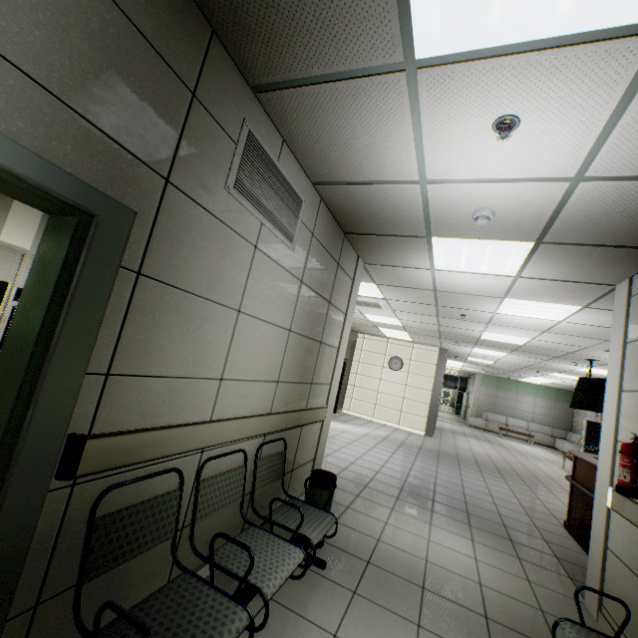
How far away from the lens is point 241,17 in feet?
5.20

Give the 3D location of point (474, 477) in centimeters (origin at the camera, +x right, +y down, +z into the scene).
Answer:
(350, 356, 720)

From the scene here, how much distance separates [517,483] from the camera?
24.5 feet

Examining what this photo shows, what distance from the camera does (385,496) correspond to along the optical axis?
4.77 m

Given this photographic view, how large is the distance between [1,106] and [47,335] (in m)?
0.77

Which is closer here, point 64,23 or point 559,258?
point 64,23

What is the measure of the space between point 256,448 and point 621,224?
3.48 metres

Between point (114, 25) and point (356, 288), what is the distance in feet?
12.0

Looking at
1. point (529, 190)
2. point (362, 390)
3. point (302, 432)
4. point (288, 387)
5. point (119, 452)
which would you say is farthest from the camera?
point (362, 390)

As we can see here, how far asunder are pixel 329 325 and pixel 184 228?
7.94 feet

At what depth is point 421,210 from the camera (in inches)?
117

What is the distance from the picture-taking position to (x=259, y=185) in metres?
2.25

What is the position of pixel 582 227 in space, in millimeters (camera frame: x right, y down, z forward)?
(2202, -762, 2664)

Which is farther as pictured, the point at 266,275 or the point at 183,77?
the point at 266,275

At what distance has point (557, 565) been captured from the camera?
3.82 meters

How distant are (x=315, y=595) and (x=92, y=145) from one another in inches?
124

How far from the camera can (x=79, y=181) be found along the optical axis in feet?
3.99

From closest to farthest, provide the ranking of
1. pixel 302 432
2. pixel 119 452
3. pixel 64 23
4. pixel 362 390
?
pixel 64 23, pixel 119 452, pixel 302 432, pixel 362 390

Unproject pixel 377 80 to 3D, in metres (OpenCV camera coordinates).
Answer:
(0.32, -1.32, 1.76)

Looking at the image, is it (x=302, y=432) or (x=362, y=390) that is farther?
(x=362, y=390)

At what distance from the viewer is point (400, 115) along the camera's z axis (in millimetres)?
1953

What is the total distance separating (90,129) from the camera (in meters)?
1.25

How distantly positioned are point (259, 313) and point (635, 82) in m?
2.44
